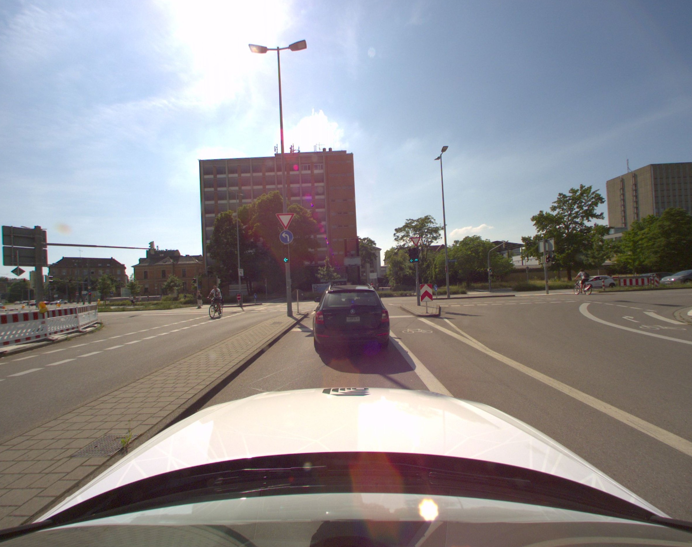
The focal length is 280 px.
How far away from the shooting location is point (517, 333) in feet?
25.5

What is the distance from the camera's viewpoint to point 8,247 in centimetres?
1671

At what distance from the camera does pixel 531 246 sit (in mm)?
46759

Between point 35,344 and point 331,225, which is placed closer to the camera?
point 35,344

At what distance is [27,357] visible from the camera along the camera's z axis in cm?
728

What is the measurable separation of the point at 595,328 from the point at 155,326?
16543 millimetres

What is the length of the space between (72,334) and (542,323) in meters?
17.5

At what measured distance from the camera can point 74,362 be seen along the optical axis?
6274mm

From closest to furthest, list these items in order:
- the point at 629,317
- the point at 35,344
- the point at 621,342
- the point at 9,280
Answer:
the point at 621,342
the point at 35,344
the point at 629,317
the point at 9,280

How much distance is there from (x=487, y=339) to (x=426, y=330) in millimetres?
1835

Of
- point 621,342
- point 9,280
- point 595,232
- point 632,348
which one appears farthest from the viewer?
point 9,280

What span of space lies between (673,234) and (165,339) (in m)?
67.9

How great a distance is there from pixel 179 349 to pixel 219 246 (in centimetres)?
4679

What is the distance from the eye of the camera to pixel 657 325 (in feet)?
27.7

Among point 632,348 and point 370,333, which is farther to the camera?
point 632,348

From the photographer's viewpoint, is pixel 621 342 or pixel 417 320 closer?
pixel 621 342

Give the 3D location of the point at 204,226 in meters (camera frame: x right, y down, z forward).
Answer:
(-39.26, -12.70, 77.84)

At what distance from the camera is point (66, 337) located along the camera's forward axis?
10320 millimetres

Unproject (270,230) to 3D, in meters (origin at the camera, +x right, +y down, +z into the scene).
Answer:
(-13.50, -7.52, 50.20)

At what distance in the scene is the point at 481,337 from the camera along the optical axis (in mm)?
7510

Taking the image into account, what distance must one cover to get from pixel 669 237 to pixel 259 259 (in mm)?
66149

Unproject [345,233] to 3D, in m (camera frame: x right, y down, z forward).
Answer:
(-0.42, -10.92, 78.87)

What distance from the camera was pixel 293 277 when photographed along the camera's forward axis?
170ft
